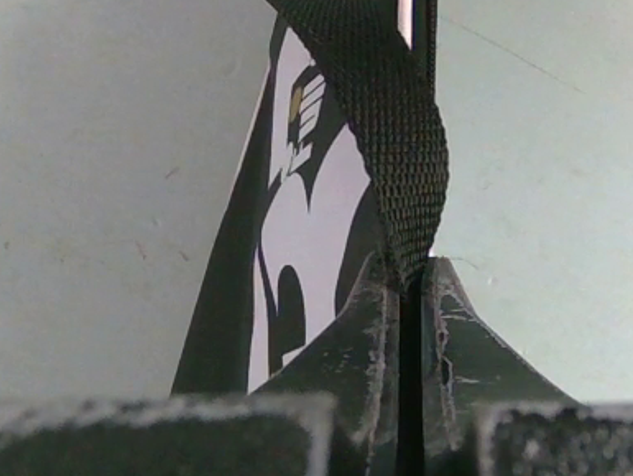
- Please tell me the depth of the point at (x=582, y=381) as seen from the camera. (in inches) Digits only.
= 11.7
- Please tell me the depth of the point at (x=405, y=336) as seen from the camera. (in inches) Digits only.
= 4.1
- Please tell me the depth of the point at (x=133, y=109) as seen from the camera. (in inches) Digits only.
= 13.1
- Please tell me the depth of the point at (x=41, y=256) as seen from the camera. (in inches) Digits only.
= 12.8
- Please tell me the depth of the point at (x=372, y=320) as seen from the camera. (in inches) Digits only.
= 4.1
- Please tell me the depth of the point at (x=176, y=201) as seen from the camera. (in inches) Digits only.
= 12.8
